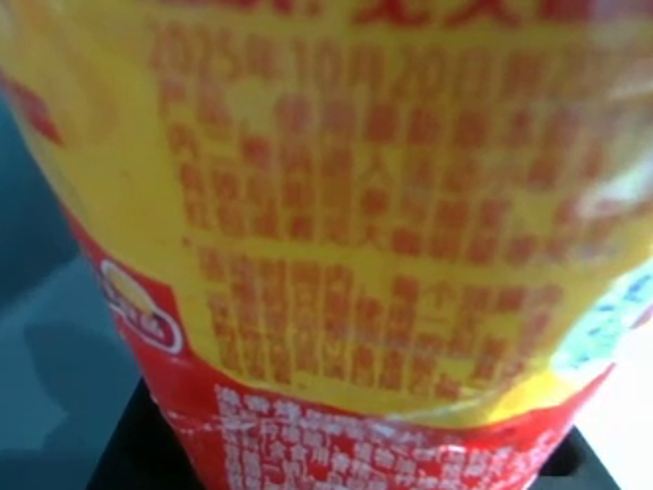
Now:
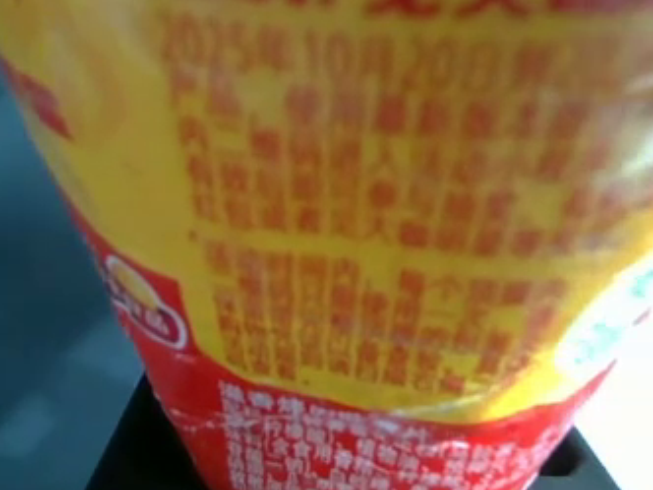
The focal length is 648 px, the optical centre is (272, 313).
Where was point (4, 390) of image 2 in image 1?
[64, 252]
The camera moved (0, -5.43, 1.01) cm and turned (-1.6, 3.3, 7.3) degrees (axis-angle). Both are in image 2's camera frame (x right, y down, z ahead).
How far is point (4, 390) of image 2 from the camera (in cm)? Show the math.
Match in image 1: (64, 252)
Lens distortion: small
Corrected for the turn = (64, 252) rotated by (1.6, -3.3, -7.3) degrees = (14, 262)
Parallax in y = 262 - 390 = -128 px
Pixels from centre = 262 - 313 = -51 px
Depth = (focal length × move down - pixels from centre × move ahead) / parallax = (648 × (-5.43) - (-51) × 1.01) / (-128) = (-3518.64 - (-51.51)) / (-128) = -3467.13 / (-128) = 27.1 cm
